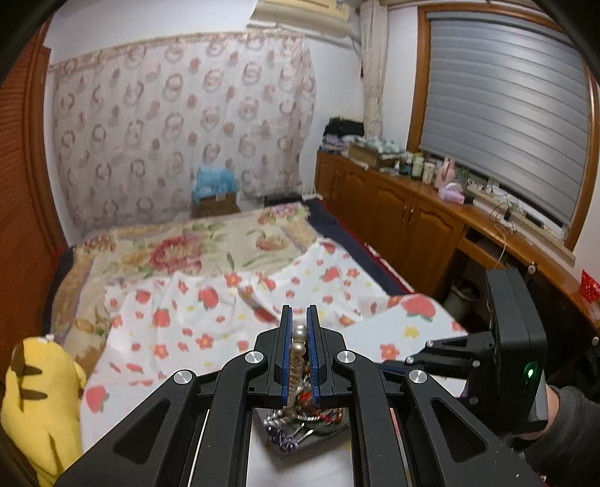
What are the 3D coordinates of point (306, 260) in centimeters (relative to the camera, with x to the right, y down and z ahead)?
(2.9, 2.2, 92.7)

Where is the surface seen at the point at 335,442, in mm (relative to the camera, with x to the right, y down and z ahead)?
(45, 233, 213)

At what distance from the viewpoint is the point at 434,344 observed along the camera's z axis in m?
0.180

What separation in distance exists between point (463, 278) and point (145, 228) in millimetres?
2094

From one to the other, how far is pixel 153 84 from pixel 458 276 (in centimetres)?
263.1

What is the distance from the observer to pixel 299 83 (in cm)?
160.0

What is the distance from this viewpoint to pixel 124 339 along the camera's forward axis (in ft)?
1.644

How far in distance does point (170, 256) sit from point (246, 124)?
4.327 feet

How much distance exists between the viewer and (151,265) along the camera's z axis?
874 mm

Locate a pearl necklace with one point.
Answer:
[299,339]

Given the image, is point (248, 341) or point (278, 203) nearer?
point (248, 341)

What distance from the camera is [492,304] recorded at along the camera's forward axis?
0.343 feet

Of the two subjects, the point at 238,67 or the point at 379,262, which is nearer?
the point at 379,262

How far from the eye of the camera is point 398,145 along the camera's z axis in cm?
170.6

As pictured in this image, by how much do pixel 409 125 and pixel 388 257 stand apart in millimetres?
1127

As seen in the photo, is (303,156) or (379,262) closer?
(379,262)

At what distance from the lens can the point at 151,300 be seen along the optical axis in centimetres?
68.3

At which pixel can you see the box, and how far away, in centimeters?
[300, 423], 21.6 centimeters

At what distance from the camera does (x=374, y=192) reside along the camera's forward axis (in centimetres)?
159.0
